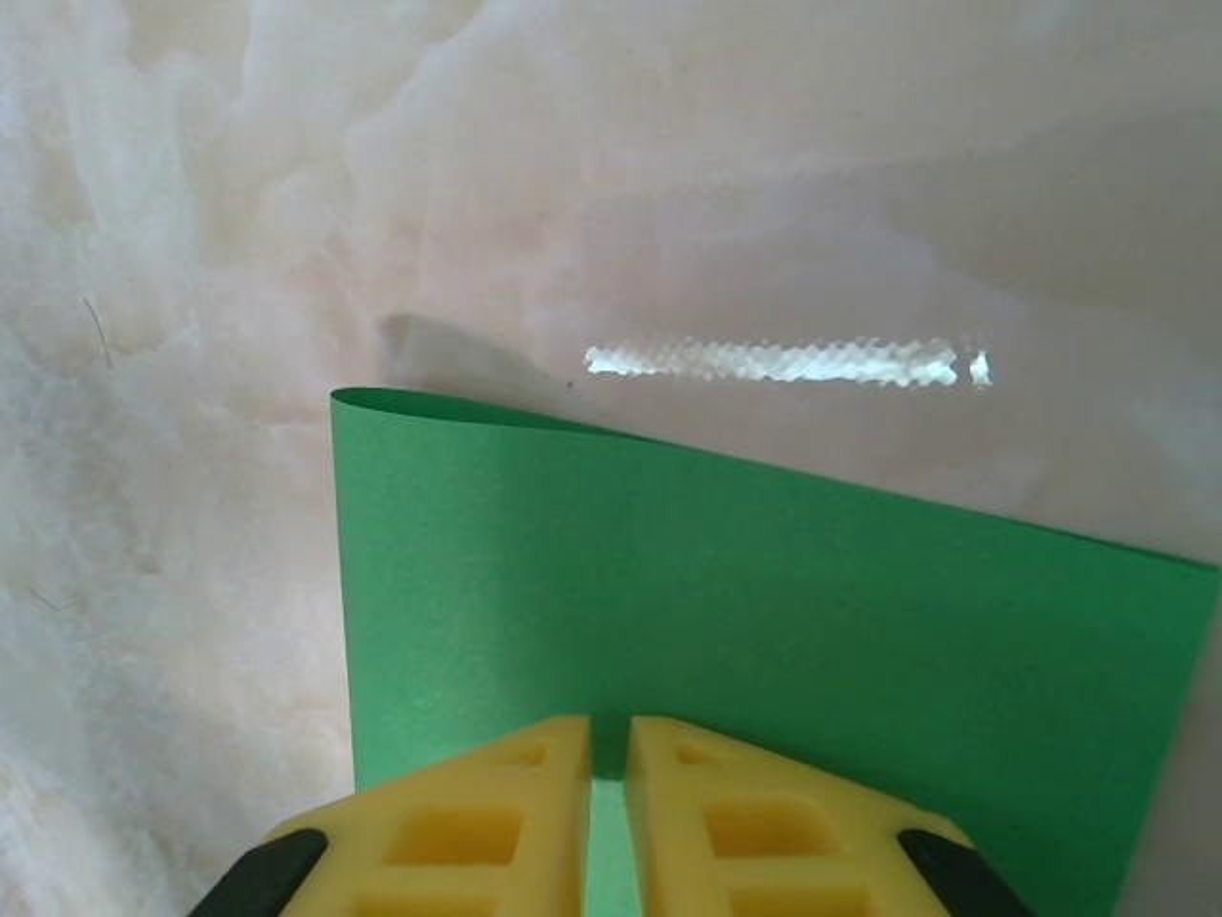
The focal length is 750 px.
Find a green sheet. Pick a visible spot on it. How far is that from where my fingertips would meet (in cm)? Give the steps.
Where the fingertips would meet: pixel (617, 750), depth ≈ 9.3 cm
Green sheet: pixel (982, 667), depth ≈ 6.8 cm
Forward = object depth - fingertip depth = 6.8 - 9.3 = -2.5 cm
Right of the fingertips ≈ 3.3 cm
Down from the fingertips ≈ -1.7 cm
Total distance = √(forward² + right² + down²) = √((-2.5)² + 3.3² + (-1.7)²) = 4.5 cm
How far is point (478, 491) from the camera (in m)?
0.090
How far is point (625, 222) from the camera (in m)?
0.077
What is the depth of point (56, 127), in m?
0.129
